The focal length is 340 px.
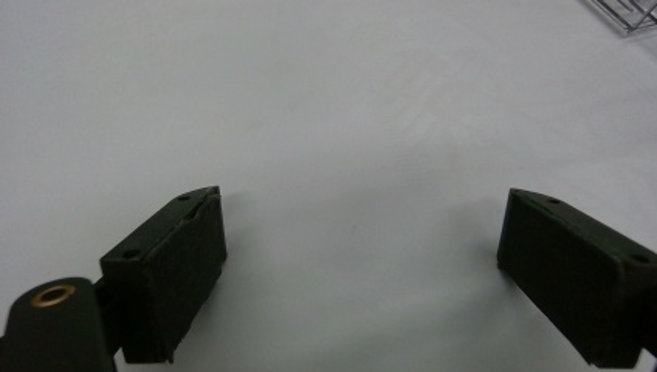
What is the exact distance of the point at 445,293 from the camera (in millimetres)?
102

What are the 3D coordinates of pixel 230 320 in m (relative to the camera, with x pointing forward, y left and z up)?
(0.099, 0.029, -0.040)

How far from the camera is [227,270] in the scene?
0.349ft

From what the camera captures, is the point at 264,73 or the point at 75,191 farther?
the point at 264,73

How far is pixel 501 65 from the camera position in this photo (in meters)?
0.144

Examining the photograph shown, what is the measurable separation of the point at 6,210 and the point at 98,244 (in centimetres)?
3.8

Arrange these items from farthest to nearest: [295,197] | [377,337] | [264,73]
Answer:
[264,73] > [295,197] > [377,337]

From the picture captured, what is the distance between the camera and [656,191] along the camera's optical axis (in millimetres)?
115

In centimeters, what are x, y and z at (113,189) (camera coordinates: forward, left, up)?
(12.0, 7.7, -0.1)

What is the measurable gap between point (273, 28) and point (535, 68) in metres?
0.118

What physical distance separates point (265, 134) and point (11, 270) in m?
0.093

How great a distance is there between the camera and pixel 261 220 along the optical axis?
0.114 metres

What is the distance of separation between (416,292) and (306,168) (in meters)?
0.056

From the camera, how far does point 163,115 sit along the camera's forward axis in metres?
0.135

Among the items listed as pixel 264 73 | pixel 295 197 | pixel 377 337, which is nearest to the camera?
pixel 377 337

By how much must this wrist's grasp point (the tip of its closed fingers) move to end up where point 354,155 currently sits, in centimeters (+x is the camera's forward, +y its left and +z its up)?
(1.1, 0.0, 1.9)

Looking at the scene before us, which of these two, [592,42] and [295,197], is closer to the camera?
[295,197]

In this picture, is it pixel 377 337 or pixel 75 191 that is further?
pixel 75 191

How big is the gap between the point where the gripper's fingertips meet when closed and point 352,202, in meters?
0.003

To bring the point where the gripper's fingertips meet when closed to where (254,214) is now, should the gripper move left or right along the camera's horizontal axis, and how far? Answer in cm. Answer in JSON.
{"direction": "left", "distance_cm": 3.5}

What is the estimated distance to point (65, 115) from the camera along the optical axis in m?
0.136

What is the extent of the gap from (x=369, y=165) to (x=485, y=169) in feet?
0.137

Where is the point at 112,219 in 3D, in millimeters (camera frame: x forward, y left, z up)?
(115, 74, -11)

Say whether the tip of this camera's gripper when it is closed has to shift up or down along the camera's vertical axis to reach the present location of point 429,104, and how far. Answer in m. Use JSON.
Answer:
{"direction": "up", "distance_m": 0.040}

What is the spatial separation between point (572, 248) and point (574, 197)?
0.064 m

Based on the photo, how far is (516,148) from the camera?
4.91 inches

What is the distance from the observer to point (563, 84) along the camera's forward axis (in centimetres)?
13.9
